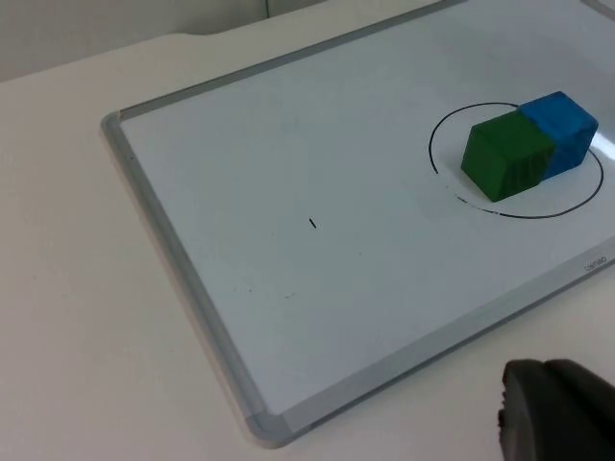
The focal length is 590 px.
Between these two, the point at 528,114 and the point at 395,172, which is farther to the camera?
the point at 395,172

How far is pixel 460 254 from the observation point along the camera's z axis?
18.92 inches

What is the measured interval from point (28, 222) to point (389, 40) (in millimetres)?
435

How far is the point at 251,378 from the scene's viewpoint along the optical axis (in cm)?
41.7

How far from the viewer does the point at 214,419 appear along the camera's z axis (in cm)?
40.0

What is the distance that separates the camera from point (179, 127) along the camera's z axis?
601mm

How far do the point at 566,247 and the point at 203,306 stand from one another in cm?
29.5

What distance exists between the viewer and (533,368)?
112 mm

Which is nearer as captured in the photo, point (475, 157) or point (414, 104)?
point (475, 157)

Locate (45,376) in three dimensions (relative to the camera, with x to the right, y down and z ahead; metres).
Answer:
(-0.190, 0.097, 0.426)

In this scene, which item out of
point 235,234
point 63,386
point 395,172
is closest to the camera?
point 63,386

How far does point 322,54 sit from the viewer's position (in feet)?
2.219

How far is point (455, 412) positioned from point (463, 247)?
0.144 m

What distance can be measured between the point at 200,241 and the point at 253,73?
24.5cm

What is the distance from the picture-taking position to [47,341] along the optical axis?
1.459ft

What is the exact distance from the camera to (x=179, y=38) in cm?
71.4

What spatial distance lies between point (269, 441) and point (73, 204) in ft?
0.956

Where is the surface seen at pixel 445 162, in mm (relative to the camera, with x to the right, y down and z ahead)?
(125, -73, 551)

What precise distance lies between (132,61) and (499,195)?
1.444 feet

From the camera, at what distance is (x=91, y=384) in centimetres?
42.0

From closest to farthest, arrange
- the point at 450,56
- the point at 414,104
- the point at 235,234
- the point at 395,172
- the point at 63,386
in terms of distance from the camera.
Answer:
1. the point at 63,386
2. the point at 235,234
3. the point at 395,172
4. the point at 414,104
5. the point at 450,56

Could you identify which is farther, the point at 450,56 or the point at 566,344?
the point at 450,56

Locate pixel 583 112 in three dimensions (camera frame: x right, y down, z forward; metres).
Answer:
(0.232, -0.110, 0.508)
